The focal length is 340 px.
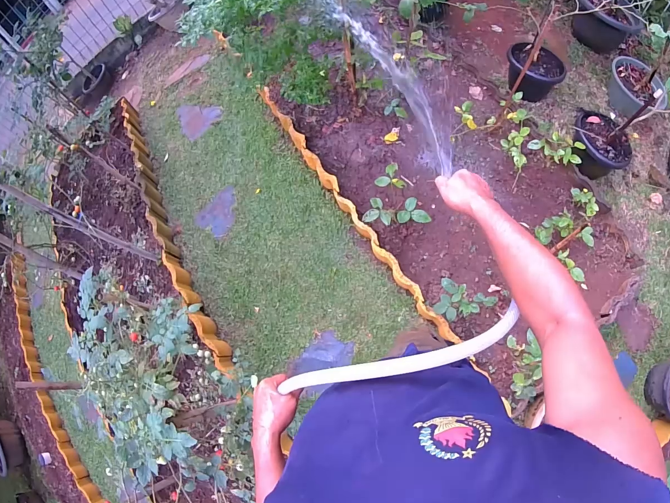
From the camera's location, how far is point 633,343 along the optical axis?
1208mm

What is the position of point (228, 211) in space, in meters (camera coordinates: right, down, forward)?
(-0.571, -0.208, 1.755)

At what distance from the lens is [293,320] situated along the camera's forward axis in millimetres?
1553

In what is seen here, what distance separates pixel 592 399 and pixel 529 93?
6.992ft

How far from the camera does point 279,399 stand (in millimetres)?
506

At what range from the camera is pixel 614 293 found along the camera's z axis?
1206mm

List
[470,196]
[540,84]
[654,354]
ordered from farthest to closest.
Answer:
[540,84] → [654,354] → [470,196]

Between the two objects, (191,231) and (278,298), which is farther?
(191,231)

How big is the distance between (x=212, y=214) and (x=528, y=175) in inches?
65.37

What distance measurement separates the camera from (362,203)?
1557 millimetres

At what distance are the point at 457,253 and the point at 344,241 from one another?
524mm

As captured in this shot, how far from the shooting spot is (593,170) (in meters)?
1.451

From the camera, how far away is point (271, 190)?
1.729 metres

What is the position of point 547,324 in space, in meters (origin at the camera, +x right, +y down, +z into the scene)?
(0.256, 0.091, 0.351)

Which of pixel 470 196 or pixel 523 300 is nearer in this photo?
pixel 523 300

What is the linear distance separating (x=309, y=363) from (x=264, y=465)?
1.079 metres

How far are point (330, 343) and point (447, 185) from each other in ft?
3.621

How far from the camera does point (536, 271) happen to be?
376mm

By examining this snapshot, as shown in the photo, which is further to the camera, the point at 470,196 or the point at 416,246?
the point at 416,246

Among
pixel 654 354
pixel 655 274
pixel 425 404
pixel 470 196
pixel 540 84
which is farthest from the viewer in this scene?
pixel 540 84

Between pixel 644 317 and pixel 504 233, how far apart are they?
1656mm

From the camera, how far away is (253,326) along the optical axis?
157.7 cm

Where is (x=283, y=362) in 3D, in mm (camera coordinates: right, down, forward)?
(-247, 503, 1500)
